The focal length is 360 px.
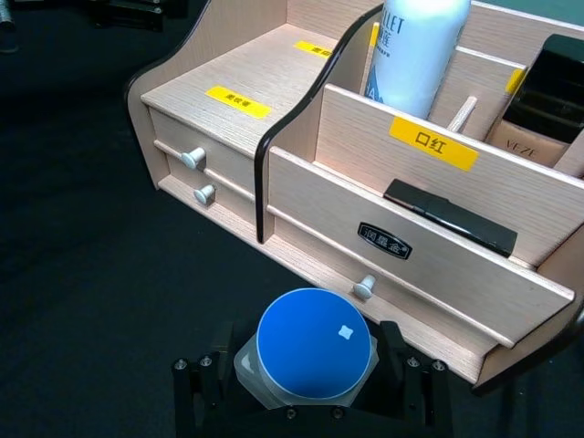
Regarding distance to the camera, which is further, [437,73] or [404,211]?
[437,73]

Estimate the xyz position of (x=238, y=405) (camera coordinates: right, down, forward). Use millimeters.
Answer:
(-28, 103, 197)

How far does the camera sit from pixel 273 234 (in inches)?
10.49

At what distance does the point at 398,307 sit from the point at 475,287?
0.219ft

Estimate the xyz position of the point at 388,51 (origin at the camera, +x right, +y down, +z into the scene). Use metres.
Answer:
(0.054, -0.092, 0.196)

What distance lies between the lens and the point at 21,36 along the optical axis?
0.477 meters

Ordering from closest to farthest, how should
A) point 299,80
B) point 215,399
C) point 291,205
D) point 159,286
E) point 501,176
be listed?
point 215,399, point 501,176, point 291,205, point 159,286, point 299,80

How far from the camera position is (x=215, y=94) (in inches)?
9.87

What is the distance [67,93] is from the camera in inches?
15.53

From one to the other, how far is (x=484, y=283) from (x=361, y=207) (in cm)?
6.8

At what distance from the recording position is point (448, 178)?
209 mm

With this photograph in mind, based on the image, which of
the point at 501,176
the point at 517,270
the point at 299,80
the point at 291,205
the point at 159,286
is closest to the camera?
the point at 517,270

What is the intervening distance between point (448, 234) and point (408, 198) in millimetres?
54

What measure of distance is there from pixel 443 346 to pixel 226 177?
0.175m

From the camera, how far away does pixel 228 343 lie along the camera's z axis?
14.9cm

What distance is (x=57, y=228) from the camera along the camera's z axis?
0.273 m

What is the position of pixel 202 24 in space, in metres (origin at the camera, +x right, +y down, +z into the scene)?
(-0.064, -0.142, 0.260)

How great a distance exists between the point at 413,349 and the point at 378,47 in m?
0.180

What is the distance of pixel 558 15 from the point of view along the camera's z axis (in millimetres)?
337

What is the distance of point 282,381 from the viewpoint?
155 millimetres

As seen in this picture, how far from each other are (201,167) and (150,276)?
84mm

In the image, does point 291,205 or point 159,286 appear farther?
point 159,286

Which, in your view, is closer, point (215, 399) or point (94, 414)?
point (215, 399)
